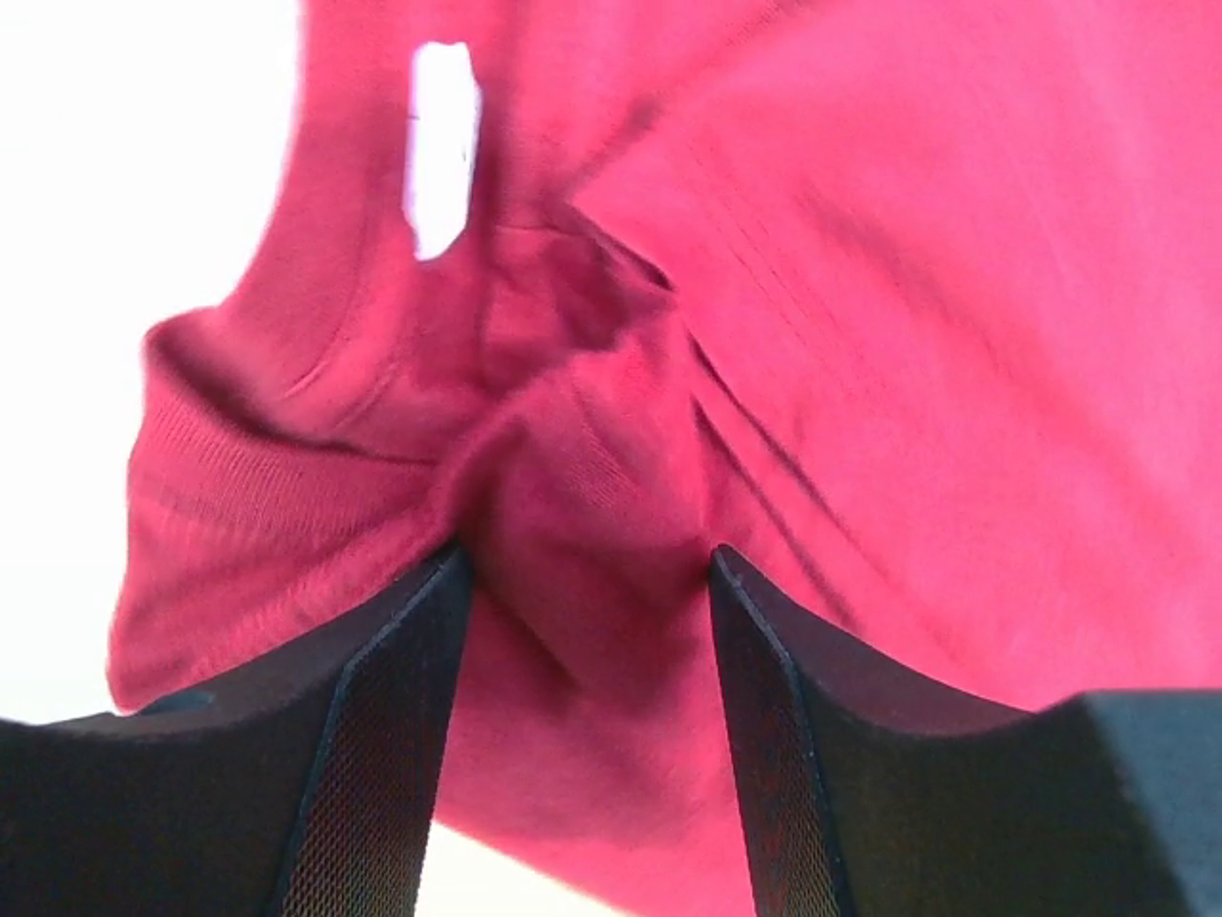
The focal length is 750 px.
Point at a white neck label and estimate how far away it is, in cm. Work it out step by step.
Position in the image: (445, 144)
Edge pixels: (437, 257), (448, 44)
Apparent size = √((448 - 437)² + (257 - 44)²) = 213 px
Physical size ≈ 3.5 cm
Depth = focal length × physical size / apparent size = 750 × 3.5 / 213 = 12.3 cm
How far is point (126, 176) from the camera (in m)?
0.127
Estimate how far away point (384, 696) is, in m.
0.095
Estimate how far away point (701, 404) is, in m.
0.142
